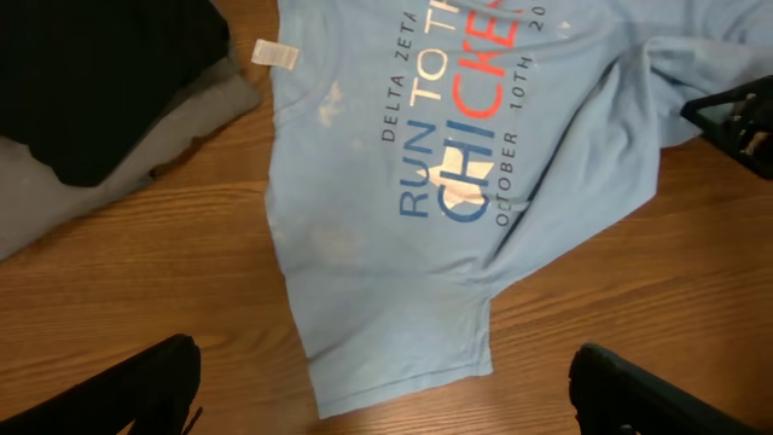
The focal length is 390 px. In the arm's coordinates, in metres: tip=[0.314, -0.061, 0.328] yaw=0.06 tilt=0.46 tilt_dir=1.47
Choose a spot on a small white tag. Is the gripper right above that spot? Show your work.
Small white tag: at (274, 54)
Where the gripper would land: (362, 247)
Error right in the picture ≈ -0.097 m
Error up in the picture ≈ 0.205 m
Picture right, in the arm's axes = (cos(yaw), sin(yaw)) = (cos(0.06), sin(0.06)) = (0.998, 0.060)
Picture up, in the arm's axes = (-sin(yaw), cos(yaw)) = (-0.060, 0.998)
Move = error right × picture right + error up × picture up = -0.097 × (0.998, 0.060) + 0.205 × (-0.060, 0.998) = (-0.109, 0.199) m
Target = tip + move = (0.314, -0.061) + (-0.109, 0.199) = (0.205, 0.138) m
Length of the move = √((-0.109)² + 0.199²) = 0.227 m
Lined up (within 0.02 m)? 0.227 ≥ 0.02, so no
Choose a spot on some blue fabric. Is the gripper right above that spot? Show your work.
Blue fabric: at (476, 119)
Where the gripper would land: (362, 247)
Error right in the picture ≈ 0.125 m
Error up in the picture ≈ 0.144 m
Picture right, in the arm's axes = (cos(yaw), sin(yaw)) = (cos(0.06), sin(0.06)) = (0.998, 0.060)
Picture up, in the arm's axes = (-sin(yaw), cos(yaw)) = (-0.060, 0.998)
Move = error right × picture right + error up × picture up = 0.125 × (0.998, 0.060) + 0.144 × (-0.060, 0.998) = (0.116, 0.151) m
Target = tip + move = (0.314, -0.061) + (0.116, 0.151) = (0.430, 0.090) m
Length of the move = √(0.116² + 0.151²) = 0.190 m
Lined up (within 0.02 m)? 0.190 ≥ 0.02, so no
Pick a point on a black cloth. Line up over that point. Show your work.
Black cloth: at (100, 56)
Where the gripper would land: (362, 247)
Error right in the picture ≈ -0.208 m
Error up in the picture ≈ 0.157 m
Picture right, in the arm's axes = (cos(yaw), sin(yaw)) = (cos(0.06), sin(0.06)) = (0.998, 0.060)
Picture up, in the arm's axes = (-sin(yaw), cos(yaw)) = (-0.060, 0.998)
Move = error right × picture right + error up × picture up = -0.208 × (0.998, 0.060) + 0.157 × (-0.060, 0.998) = (-0.217, 0.144) m
Target = tip + move = (0.314, -0.061) + (-0.217, 0.144) = (0.097, 0.083) m
Length of the move = √((-0.217)² + 0.144²) = 0.260 m
Already lined up (within 0.02 m)? 0.260 ≥ 0.02, so no
